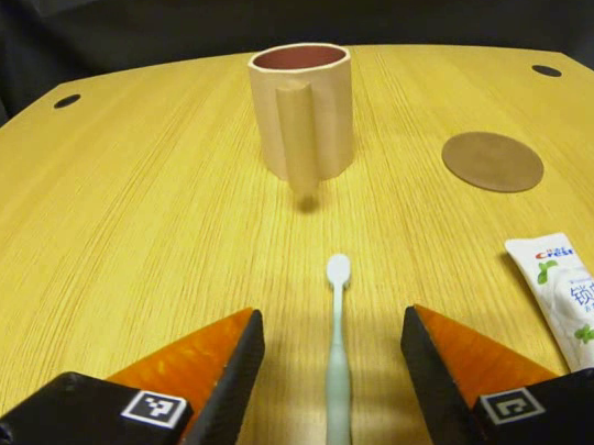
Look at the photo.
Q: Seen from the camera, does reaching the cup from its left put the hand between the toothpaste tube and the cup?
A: No
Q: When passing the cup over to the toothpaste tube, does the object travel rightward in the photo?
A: Yes
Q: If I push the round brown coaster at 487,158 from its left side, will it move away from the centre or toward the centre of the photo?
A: Away from the centre
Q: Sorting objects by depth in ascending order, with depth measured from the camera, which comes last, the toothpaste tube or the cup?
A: The cup
